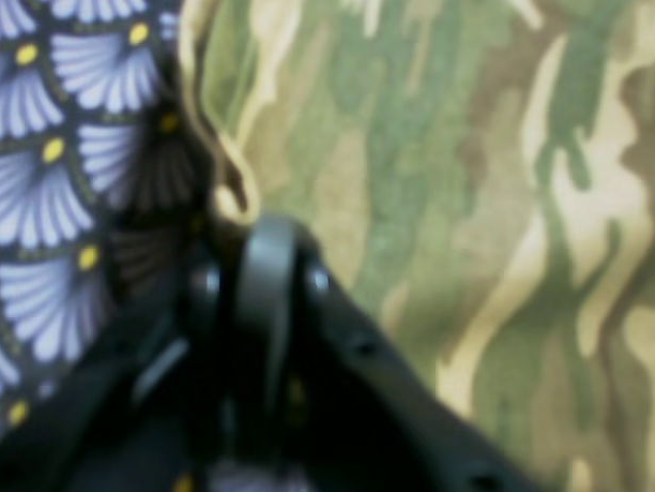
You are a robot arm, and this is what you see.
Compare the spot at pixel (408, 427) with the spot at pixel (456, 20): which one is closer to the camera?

The spot at pixel (408, 427).

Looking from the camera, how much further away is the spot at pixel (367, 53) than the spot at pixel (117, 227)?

Roughly 1.1 inches.

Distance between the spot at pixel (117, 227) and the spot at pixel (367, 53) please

Roughly 3.1 inches.

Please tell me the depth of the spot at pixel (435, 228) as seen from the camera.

Roughly 5.7 inches.

